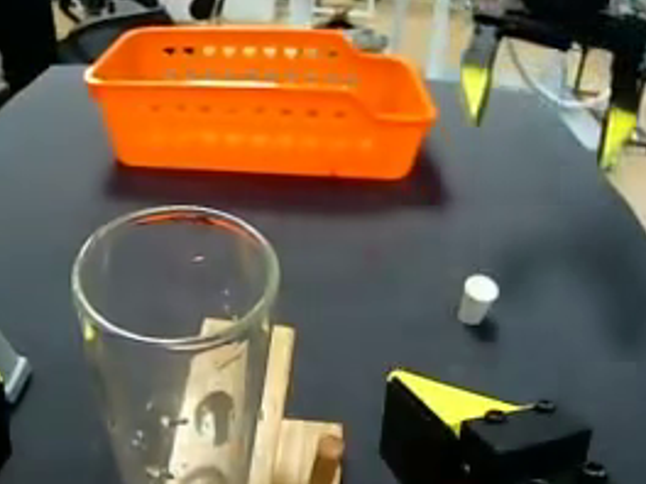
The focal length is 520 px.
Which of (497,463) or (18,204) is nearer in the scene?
(497,463)

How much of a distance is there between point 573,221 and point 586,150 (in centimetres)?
16.2

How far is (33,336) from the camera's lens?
0.28m

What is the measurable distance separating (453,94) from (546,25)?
0.990 feet

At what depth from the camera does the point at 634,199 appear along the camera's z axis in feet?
6.50

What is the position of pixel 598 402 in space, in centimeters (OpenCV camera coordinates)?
(18.0, 10.2, 28.7)

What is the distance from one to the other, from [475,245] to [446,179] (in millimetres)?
91

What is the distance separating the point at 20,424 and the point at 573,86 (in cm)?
332.1

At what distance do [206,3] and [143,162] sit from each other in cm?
160.8

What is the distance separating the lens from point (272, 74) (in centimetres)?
51.4

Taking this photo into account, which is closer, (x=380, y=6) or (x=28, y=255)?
(x=28, y=255)

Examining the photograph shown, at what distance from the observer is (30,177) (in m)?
0.41

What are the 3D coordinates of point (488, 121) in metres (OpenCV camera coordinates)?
(0.196, -0.132, 0.571)

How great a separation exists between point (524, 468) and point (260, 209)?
347 mm

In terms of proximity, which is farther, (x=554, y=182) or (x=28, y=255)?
(x=554, y=182)

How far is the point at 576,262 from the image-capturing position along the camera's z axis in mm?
391

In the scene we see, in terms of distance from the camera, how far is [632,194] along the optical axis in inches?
79.07

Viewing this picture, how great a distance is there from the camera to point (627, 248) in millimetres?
410

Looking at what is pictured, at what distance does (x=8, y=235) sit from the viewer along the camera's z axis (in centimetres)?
34.7

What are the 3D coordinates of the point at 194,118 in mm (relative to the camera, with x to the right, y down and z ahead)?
(-101, -99, 400)

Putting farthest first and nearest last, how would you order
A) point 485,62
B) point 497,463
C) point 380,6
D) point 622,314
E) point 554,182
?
point 380,6
point 554,182
point 622,314
point 485,62
point 497,463

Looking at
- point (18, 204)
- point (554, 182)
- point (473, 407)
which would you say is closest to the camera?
point (473, 407)

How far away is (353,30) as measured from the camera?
2.29 metres
